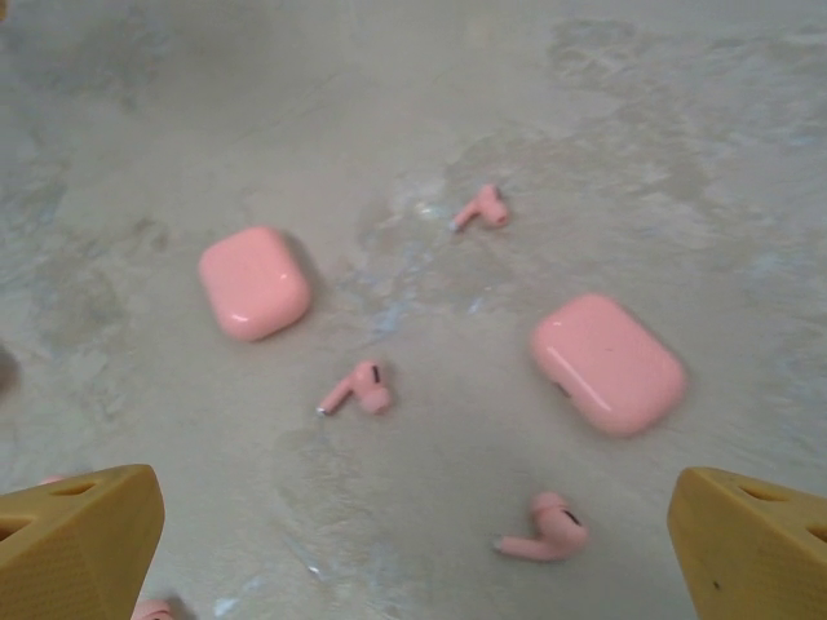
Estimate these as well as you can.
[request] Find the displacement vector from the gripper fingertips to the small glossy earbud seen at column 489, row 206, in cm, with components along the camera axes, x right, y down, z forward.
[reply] (4.0, -8.6, 17.1)
